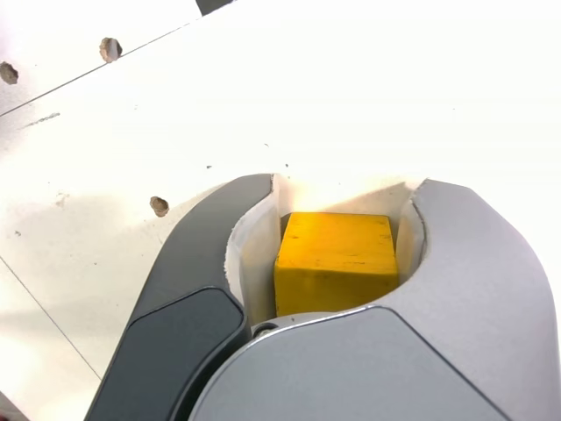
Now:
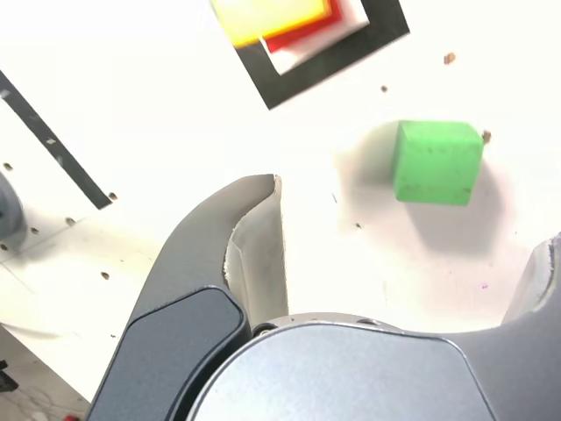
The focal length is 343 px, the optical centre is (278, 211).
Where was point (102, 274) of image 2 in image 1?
[160, 203]
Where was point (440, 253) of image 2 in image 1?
out of view
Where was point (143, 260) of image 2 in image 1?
[280, 175]
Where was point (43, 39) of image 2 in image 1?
out of view
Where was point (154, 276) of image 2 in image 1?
on the gripper
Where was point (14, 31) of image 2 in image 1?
out of view
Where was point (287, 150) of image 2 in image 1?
out of view
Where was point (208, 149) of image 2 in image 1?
out of view
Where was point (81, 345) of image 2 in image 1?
[69, 347]
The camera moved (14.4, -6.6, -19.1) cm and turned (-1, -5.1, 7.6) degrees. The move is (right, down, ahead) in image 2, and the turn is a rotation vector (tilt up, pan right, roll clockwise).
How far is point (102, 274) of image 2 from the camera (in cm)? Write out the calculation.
In image 1: (160, 203)
Lens distortion: small
Corrected for the turn = (160, 203) rotated by (1, 5.1, -7.6) degrees = (193, 211)
Parallax in x = 193 - 102 = 91 px
Pixels from centre = 193 - 278 = -85 px
Depth = (focal length × move right - pixels from centre × move ahead) / parallax = (343 × 14.4 - (-85) × (-19.1)) / 91 = (4939.2 - 1623.5) / 91 = 3315.7 / 91 = 36.4 cm
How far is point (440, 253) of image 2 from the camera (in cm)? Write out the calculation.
In image 1: out of view, so can't triangulate
Estimated depth ≈ 26.2 cm
